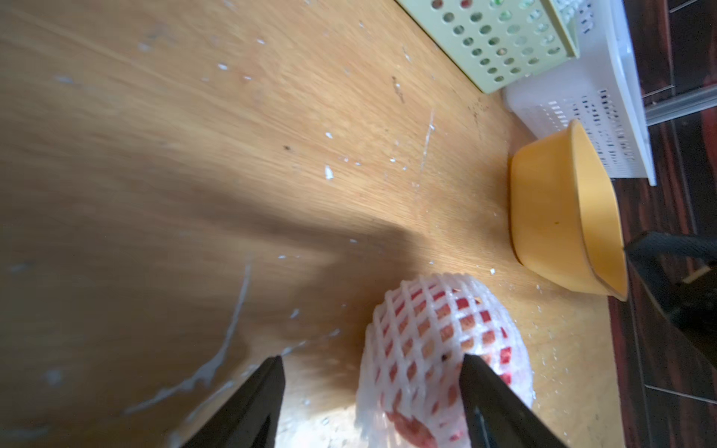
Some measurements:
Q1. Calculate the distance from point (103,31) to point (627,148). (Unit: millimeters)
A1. 468 mm

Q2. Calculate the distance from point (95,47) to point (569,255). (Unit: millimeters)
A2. 329 mm

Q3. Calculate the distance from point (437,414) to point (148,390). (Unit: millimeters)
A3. 101 mm

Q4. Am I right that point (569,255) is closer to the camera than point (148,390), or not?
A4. no

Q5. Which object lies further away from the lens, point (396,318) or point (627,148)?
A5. point (627,148)

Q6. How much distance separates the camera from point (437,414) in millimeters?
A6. 92 mm

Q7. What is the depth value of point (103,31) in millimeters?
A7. 88 mm

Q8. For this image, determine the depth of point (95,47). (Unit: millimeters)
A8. 86 mm

